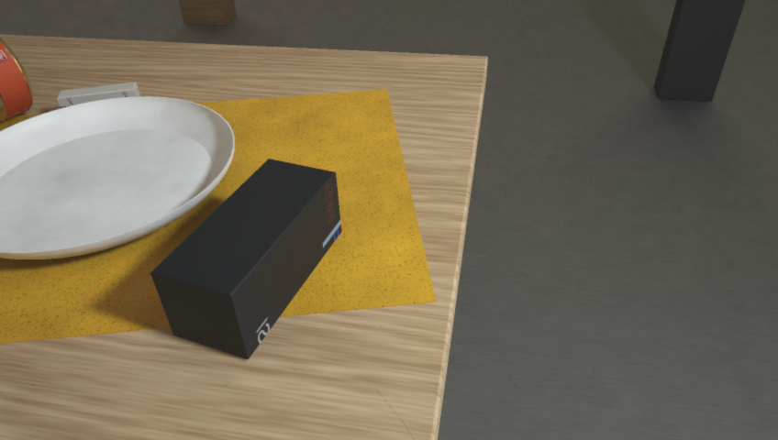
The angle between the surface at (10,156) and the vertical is 55°.
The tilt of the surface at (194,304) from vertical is 0°.
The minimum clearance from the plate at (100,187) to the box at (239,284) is 48 mm.
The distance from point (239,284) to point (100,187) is 237 mm.
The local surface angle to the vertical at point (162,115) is 50°.
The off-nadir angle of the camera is 52°.
